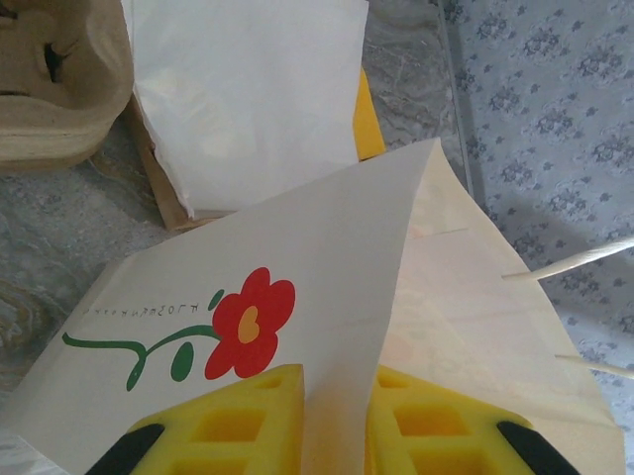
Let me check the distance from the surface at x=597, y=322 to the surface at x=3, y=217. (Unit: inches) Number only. 26.7
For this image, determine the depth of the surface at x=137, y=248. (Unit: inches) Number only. 12.5
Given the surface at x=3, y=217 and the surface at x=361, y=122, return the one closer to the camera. surface at x=3, y=217
